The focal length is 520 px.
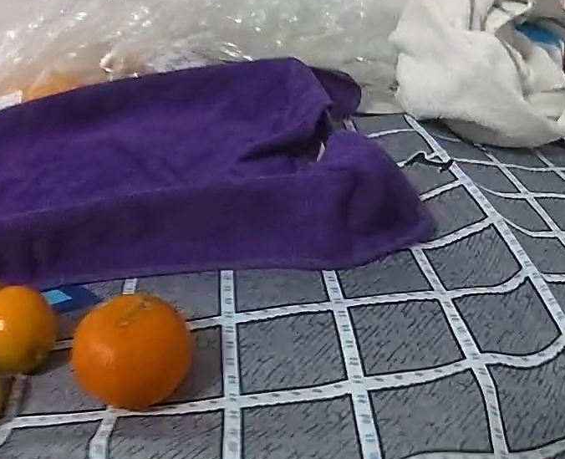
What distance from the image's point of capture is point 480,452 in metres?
0.134

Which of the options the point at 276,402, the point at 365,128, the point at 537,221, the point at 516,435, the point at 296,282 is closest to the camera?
the point at 516,435

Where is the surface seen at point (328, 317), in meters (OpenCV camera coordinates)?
(0.017, 0.032, 0.190)

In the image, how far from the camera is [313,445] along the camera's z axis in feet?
0.469

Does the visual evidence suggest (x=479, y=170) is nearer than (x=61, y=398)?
No

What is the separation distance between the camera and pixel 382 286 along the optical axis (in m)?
0.205

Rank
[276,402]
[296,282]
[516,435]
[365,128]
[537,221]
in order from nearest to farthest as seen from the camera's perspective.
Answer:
[516,435], [276,402], [296,282], [537,221], [365,128]

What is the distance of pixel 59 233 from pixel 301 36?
1.068ft

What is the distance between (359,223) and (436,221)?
0.048 m

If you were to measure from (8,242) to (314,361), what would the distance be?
0.143 m

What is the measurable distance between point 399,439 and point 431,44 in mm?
278

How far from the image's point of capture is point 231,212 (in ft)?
0.698

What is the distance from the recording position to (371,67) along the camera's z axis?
0.443 meters

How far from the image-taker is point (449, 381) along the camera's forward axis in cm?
15.9

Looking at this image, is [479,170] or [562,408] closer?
[562,408]

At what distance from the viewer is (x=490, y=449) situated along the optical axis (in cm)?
13.5

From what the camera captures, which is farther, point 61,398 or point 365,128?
point 365,128

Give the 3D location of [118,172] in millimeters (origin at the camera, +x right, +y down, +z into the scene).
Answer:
(-98, -38, 304)

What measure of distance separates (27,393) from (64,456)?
1.52 inches

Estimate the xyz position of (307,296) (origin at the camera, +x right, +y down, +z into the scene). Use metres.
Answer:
(0.010, 0.026, 0.202)

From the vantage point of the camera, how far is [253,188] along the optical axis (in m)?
0.211

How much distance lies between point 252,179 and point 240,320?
0.059m

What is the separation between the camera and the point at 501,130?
0.303 m
